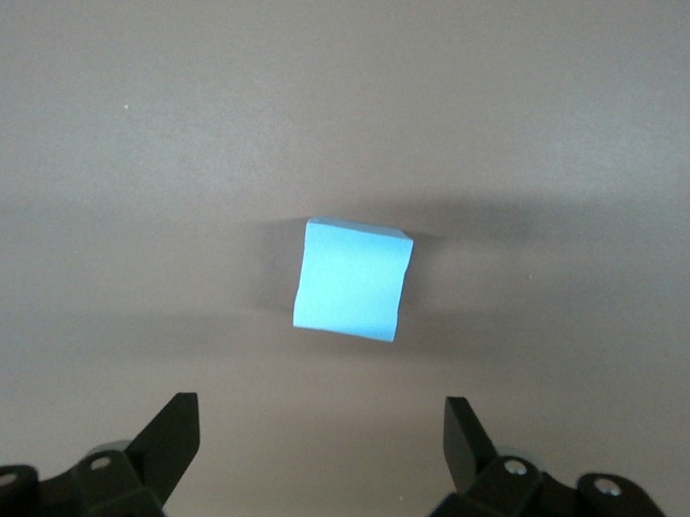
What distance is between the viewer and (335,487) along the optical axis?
1.067 ft

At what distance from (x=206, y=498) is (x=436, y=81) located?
352 millimetres

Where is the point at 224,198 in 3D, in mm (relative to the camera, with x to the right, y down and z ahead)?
(-84, -44, 284)

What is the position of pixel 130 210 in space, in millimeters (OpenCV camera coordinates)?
(-149, -36, 285)

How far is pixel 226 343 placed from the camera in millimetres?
303

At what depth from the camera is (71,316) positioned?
298 mm

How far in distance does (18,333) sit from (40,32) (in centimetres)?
20.5

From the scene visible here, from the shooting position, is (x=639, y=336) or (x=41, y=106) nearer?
(x=41, y=106)

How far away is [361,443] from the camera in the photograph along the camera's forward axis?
1.045 feet

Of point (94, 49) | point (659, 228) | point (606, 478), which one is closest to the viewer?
point (606, 478)

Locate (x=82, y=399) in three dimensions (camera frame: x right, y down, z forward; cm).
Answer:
(-19.9, 10.2, 31.0)

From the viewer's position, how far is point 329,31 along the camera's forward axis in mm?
265

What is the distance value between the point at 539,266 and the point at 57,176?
13.30 inches

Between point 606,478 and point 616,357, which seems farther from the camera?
point 616,357

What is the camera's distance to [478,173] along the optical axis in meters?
0.28

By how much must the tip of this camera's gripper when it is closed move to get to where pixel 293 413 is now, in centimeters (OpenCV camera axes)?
(-3.1, 5.1, 14.9)

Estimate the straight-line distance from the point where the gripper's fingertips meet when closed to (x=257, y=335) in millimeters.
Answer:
149

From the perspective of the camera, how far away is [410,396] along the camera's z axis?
31.2cm

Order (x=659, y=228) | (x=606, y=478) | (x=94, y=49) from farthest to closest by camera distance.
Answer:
(x=659, y=228)
(x=94, y=49)
(x=606, y=478)

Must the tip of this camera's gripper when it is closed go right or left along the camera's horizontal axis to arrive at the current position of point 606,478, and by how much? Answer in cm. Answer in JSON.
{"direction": "right", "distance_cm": 7.2}

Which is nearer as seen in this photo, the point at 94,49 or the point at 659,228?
the point at 94,49

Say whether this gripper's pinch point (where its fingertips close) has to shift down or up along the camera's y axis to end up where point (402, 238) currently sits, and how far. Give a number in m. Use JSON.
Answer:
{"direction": "up", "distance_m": 0.076}

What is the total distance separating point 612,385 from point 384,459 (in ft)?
0.60

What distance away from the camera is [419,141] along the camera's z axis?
278mm

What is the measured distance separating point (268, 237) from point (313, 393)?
0.12 metres

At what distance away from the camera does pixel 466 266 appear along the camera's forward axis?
0.29m

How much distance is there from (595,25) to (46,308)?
41.9 cm
